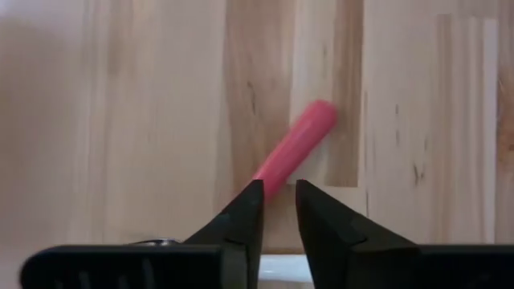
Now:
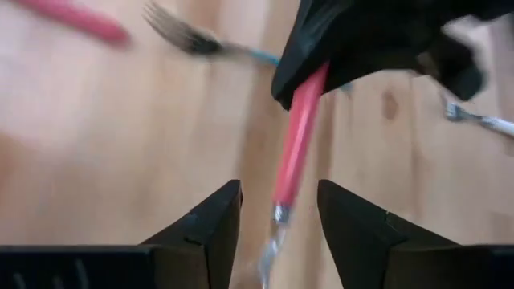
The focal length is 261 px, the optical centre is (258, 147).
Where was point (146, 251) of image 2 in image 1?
on the gripper
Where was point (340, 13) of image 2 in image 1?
out of view
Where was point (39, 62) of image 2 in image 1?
out of view
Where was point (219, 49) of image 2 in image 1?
out of view
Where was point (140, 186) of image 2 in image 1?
[112, 30]
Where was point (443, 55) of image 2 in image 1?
moved
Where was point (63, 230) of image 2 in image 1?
[39, 89]
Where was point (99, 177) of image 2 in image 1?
[63, 26]
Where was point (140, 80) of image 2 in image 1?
out of view
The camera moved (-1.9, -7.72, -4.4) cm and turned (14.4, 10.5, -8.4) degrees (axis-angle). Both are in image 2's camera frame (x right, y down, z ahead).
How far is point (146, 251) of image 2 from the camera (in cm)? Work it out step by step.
Same point in image 1: it moves with the camera, so can't triangulate
Estimated depth ≈ 3.4 cm
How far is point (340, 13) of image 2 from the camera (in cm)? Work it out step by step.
Same point in image 1: out of view, so can't triangulate
Estimated depth ≈ 11.7 cm
